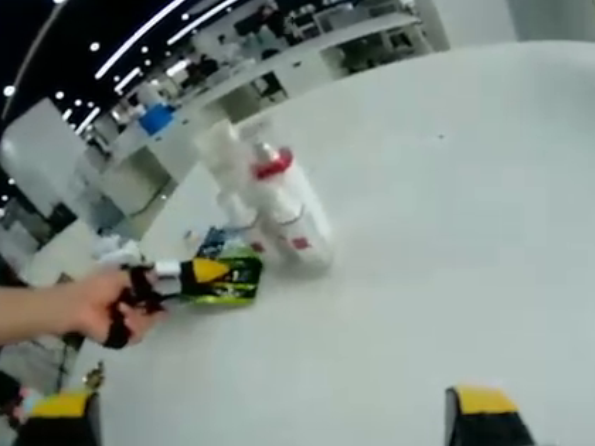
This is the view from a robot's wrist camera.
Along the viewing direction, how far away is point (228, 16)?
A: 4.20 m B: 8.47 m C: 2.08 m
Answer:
A
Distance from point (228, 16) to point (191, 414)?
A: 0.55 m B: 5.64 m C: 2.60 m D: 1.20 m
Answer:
B
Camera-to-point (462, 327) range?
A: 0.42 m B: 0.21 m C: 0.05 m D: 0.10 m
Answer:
B
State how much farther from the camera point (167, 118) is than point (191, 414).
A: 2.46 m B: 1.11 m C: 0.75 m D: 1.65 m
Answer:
A
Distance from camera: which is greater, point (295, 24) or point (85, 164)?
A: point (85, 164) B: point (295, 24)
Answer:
B
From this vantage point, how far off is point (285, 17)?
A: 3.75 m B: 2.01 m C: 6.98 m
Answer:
A
